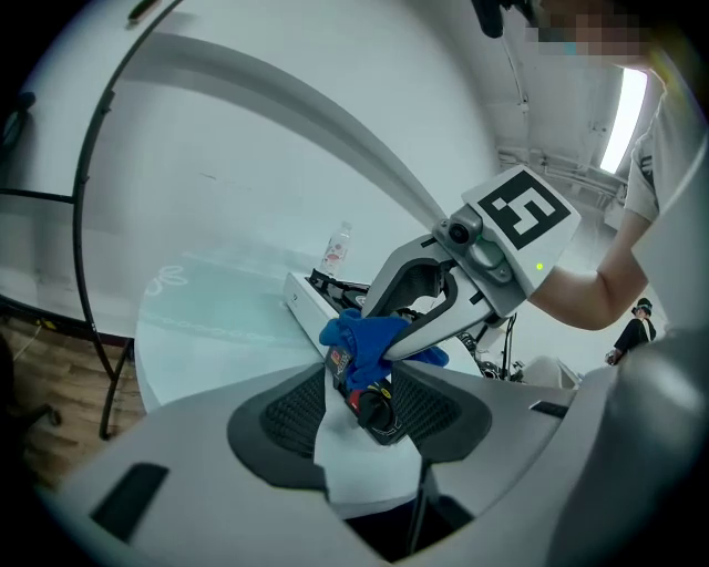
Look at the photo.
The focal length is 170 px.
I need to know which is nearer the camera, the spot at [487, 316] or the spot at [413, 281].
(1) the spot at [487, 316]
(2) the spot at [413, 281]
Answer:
1
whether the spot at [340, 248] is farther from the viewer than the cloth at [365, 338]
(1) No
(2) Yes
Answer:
2
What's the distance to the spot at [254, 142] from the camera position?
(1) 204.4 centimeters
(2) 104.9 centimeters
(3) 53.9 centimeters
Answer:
3
